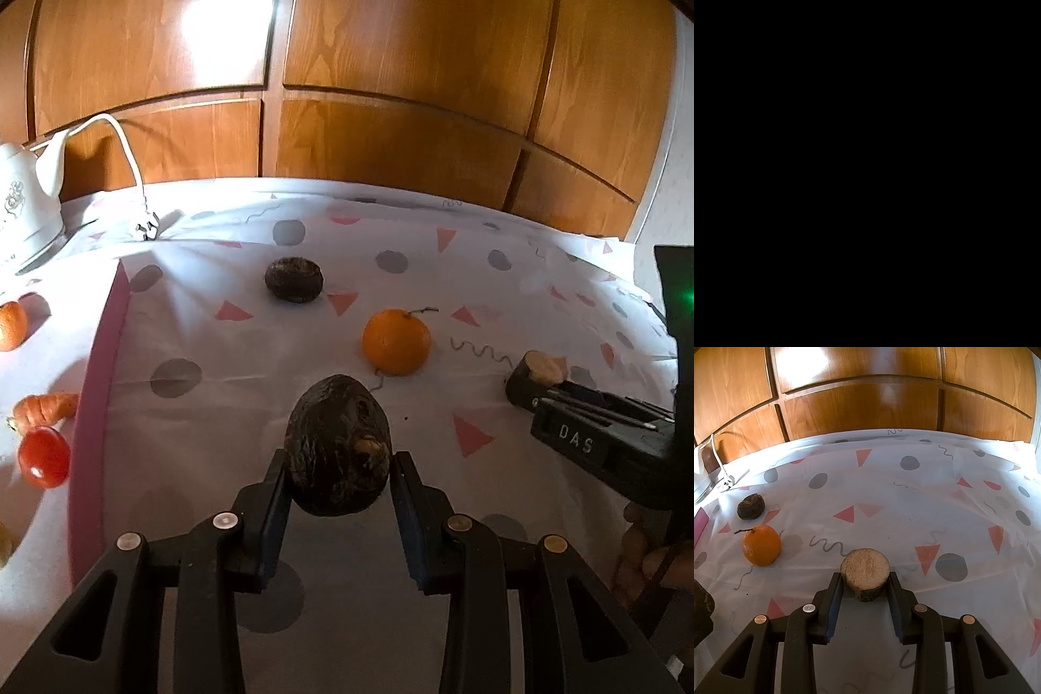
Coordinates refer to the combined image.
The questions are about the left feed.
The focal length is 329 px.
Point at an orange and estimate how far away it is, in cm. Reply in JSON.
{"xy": [396, 342], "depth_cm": 17.9}
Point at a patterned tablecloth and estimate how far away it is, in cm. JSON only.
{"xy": [216, 342], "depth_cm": 18.8}
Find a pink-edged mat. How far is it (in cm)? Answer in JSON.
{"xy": [93, 406], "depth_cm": 12.1}
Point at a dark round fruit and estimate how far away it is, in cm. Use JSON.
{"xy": [294, 279], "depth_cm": 21.7}
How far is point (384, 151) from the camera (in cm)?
37.5
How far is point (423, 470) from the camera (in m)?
0.149
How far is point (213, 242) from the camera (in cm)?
25.9
